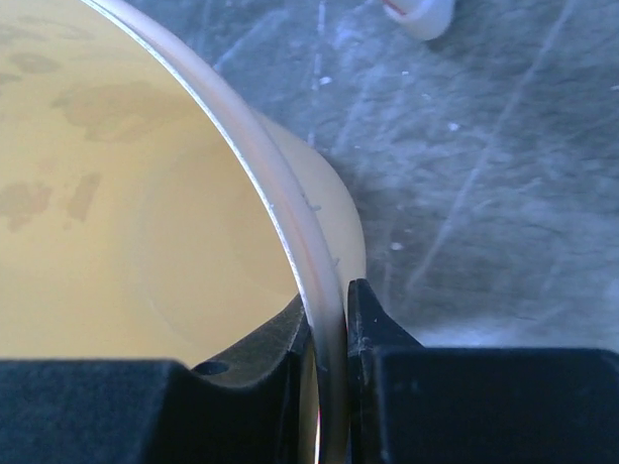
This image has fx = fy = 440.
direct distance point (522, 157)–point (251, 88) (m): 0.23
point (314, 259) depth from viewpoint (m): 0.10
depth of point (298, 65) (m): 0.36
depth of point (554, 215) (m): 0.26
